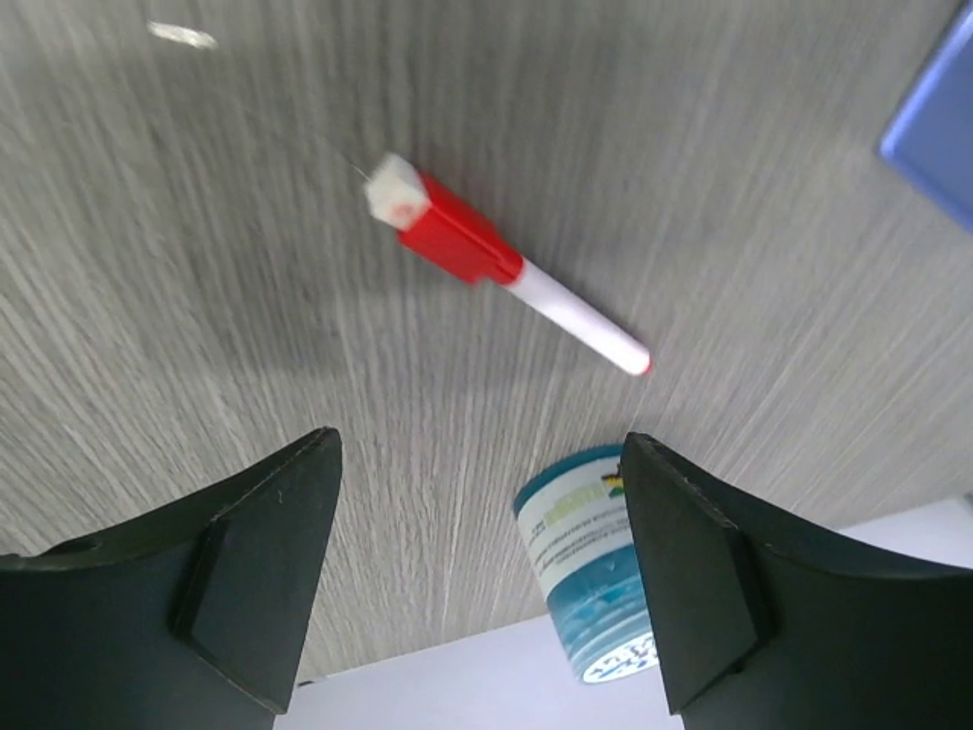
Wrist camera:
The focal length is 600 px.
**Question:** whats the distance to the blue-lidded pot at (572, 517) from the gripper fingers
[A] 9.0 cm
[B] 4.6 cm
[C] 17.7 cm
[D] 34.7 cm
**Answer:** A

